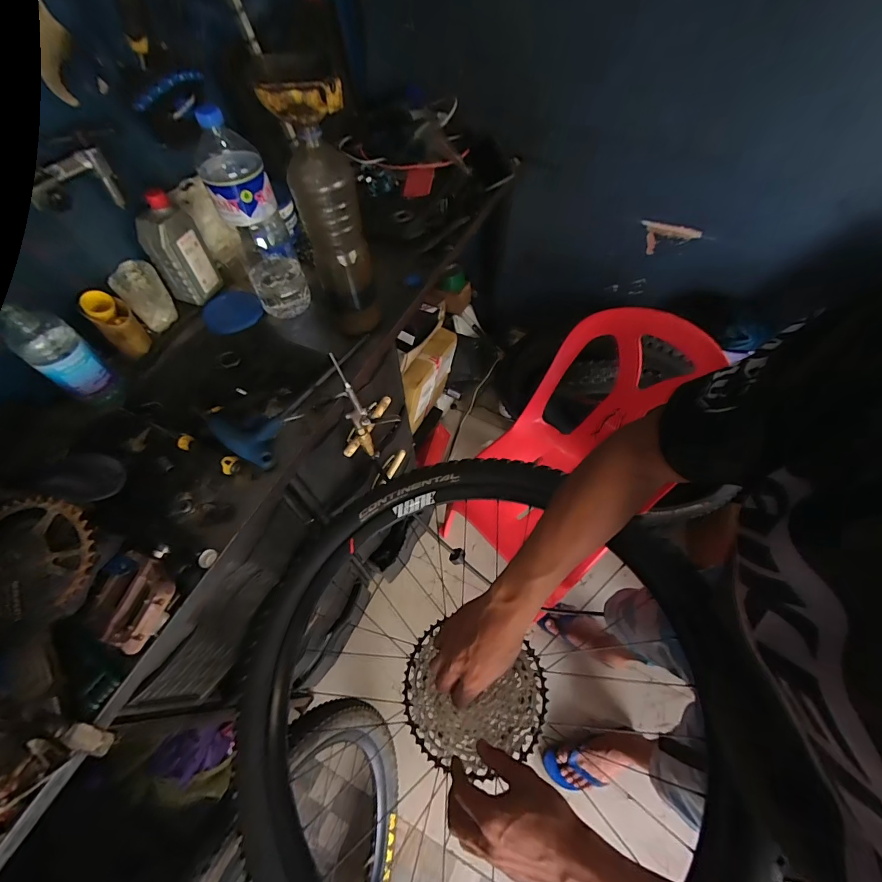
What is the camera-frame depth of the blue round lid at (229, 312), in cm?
75.8
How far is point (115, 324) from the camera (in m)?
0.626
